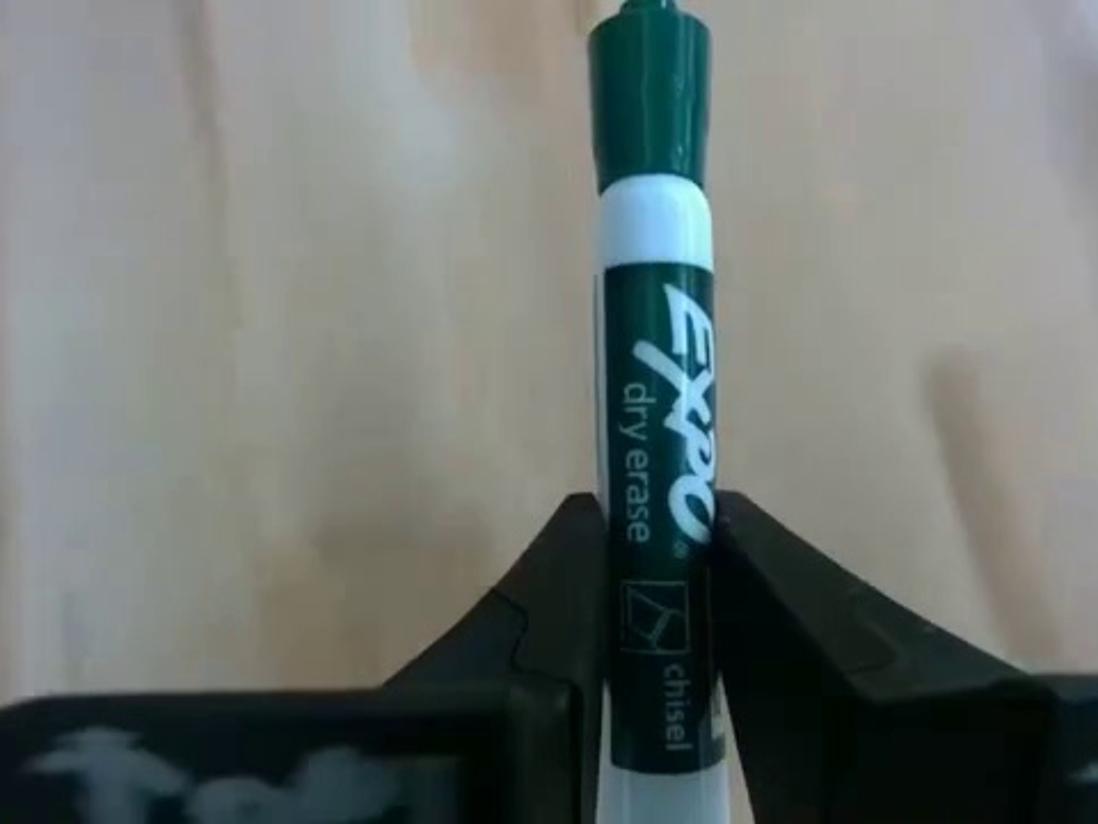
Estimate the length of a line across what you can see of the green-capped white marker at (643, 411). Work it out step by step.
Real size ≈ 1.5 cm
Endpoints: (597, 412), (714, 411)
Apparent size = sqrt((714 - 597)^2 + (412 - 411)^2) = 117 px
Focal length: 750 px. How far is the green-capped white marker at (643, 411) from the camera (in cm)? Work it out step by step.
Depth = focal length * real size / apparent size = 750 * 1.5 / 117 = 9.6 cm
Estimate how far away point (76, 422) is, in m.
0.139
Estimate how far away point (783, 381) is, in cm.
14.2
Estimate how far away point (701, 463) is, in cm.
9.3
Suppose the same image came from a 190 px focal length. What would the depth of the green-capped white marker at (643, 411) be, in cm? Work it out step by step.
Depth = focal length * real size / apparent size = 190 * 1.5 / 117 = 2.4 cm
